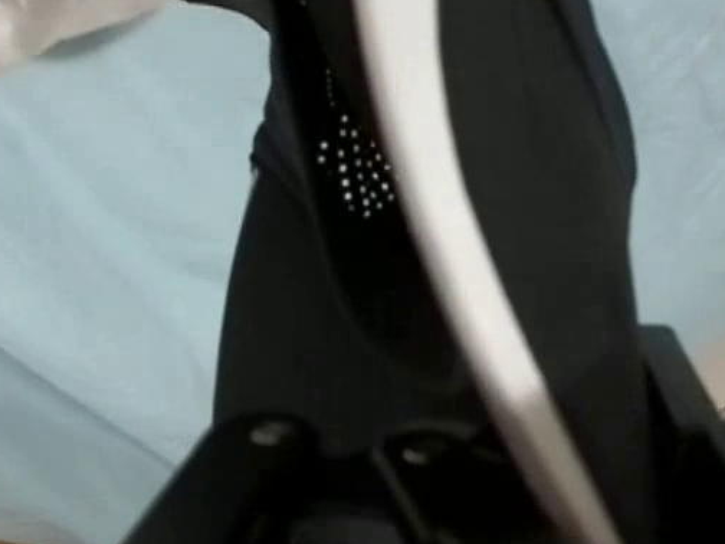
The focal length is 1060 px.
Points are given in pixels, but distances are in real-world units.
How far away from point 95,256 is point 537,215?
1.217ft

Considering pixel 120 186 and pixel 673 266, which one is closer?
pixel 120 186

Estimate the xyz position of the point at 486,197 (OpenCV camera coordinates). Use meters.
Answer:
(0.013, -0.008, 0.112)

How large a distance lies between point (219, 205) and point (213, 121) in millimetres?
48

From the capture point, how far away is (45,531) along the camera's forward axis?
0.565 m

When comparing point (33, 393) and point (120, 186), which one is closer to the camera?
point (120, 186)

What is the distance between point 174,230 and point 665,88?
29.2 cm

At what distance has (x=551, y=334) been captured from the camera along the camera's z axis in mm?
114

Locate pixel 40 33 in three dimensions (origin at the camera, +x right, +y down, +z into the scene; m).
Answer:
(-0.097, -0.072, 0.329)

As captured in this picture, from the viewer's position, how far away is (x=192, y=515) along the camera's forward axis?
112 mm

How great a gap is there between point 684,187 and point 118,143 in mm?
401

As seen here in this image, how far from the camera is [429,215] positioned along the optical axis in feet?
0.362

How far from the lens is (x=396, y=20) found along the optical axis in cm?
10.9

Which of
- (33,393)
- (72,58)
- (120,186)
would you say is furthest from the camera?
(33,393)

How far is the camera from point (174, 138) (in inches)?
17.30

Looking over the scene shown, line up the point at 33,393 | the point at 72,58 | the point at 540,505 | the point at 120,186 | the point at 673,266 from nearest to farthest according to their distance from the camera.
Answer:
the point at 540,505 < the point at 72,58 < the point at 120,186 < the point at 33,393 < the point at 673,266

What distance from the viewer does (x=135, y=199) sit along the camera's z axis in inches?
17.77

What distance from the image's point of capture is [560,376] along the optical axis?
0.374 ft

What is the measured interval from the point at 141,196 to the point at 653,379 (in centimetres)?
33.4

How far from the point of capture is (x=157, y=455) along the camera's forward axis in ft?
1.934

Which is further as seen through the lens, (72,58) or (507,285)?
(72,58)

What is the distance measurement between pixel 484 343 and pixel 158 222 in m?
0.371

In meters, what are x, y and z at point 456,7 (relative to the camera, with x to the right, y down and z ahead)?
(0.010, -0.028, 0.112)
